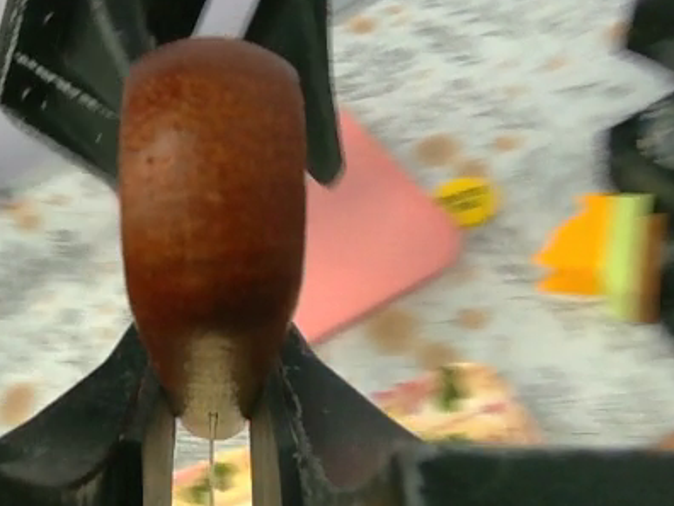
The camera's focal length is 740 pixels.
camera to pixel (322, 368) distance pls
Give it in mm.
104 mm
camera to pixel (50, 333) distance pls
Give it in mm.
607 mm
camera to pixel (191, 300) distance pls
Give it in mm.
66 mm
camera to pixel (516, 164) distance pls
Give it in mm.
606 mm
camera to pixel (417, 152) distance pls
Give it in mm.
642 mm
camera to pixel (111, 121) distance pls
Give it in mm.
237 mm
